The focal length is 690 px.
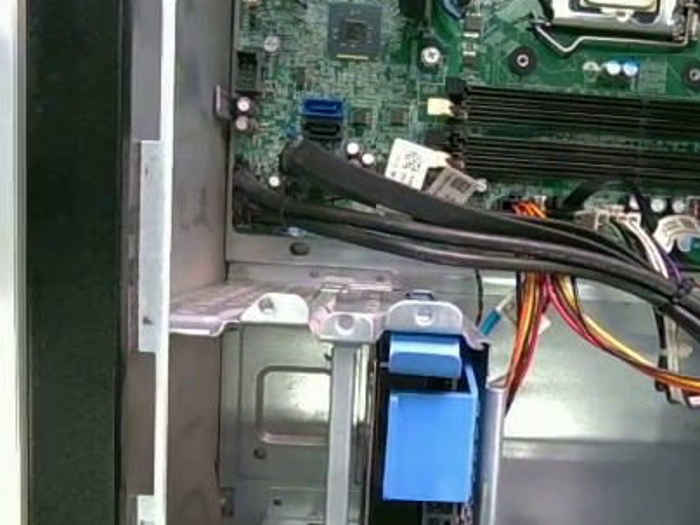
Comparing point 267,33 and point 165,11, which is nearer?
point 165,11

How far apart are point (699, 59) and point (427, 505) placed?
23.4 centimetres

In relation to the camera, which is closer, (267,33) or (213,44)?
(213,44)

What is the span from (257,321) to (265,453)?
7.01 inches

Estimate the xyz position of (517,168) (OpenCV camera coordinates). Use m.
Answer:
(0.071, -0.039, 0.287)

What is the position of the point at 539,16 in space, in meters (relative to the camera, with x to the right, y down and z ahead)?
(0.080, -0.104, 0.291)

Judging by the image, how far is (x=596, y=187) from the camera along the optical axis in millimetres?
256

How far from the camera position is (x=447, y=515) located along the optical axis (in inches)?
6.44

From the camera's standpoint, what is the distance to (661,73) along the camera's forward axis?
0.947 feet

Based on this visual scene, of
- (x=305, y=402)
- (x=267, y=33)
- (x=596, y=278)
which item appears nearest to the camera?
(x=596, y=278)

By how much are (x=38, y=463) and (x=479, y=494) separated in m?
0.102

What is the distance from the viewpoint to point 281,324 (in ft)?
0.520

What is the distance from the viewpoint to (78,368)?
0.145 m

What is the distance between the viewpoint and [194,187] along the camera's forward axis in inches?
10.33

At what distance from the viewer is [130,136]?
0.147 metres

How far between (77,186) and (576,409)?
0.816ft

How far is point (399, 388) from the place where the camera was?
16.0cm

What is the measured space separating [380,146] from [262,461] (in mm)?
154

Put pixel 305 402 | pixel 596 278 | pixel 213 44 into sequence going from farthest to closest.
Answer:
pixel 305 402 → pixel 213 44 → pixel 596 278

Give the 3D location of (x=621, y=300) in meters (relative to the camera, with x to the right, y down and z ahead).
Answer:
(0.127, 0.018, 0.311)

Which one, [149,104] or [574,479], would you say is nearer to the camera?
[149,104]

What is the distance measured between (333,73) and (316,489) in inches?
7.37

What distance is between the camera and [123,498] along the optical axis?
150 millimetres
